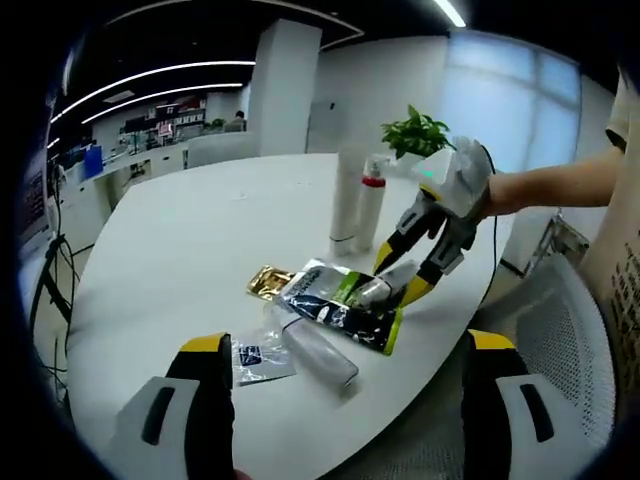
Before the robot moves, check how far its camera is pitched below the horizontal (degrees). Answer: 32
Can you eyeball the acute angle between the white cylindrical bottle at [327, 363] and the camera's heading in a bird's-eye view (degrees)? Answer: 42
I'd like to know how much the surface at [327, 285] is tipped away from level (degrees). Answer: 1
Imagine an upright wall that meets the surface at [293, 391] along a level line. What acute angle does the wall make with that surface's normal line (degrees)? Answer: 0
